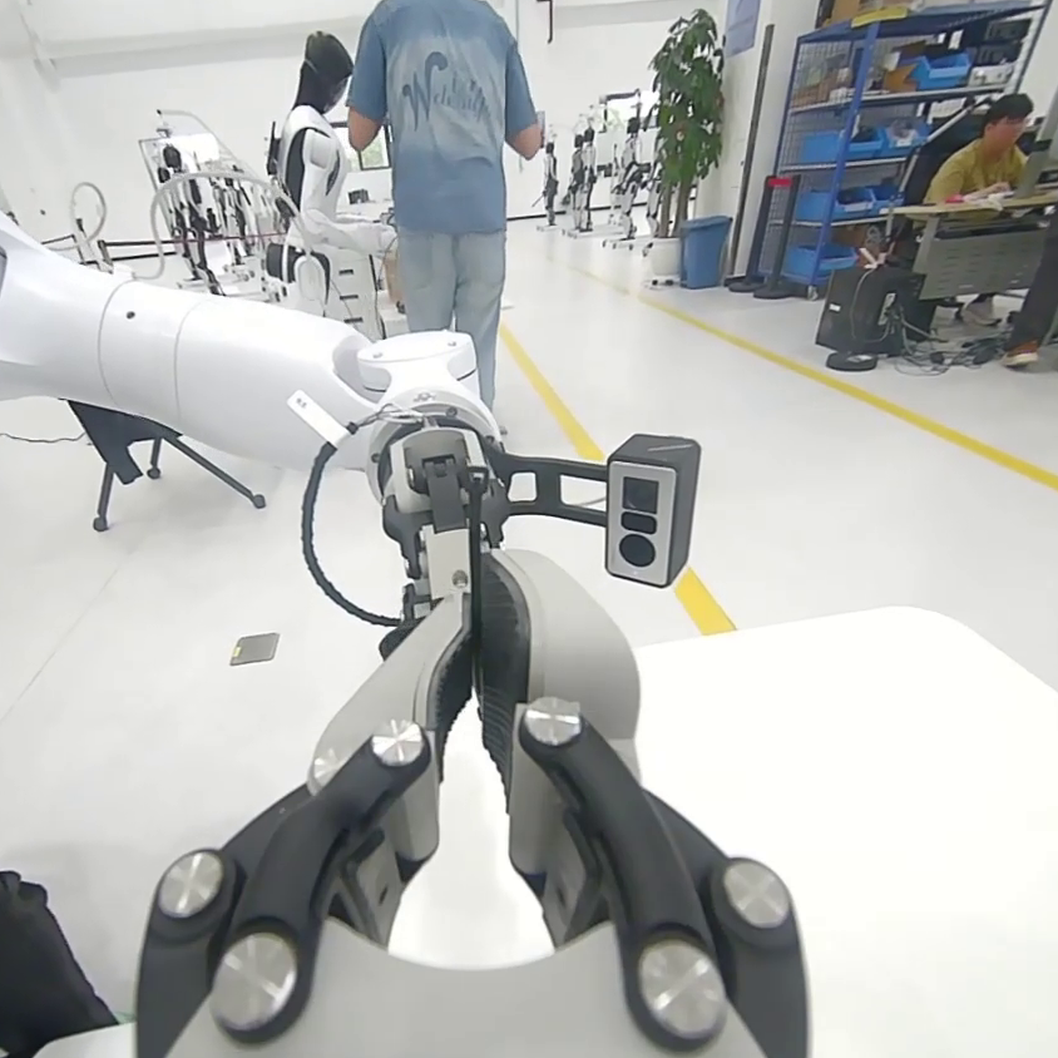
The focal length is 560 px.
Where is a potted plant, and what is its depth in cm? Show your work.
Location: (690, 117)
Opposite edges: (657, 143), (719, 144)
Size in the image = sqrt((719 - 657)^2 + (144 - 143)^2) = 62 px
Physical size ≈ 46.6 cm
Depth = focal length * physical size / size in the image = 560 * 46.6 / 62 = 420.9 cm
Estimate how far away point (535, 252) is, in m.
6.067
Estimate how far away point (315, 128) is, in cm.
218.4
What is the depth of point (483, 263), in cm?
189.2
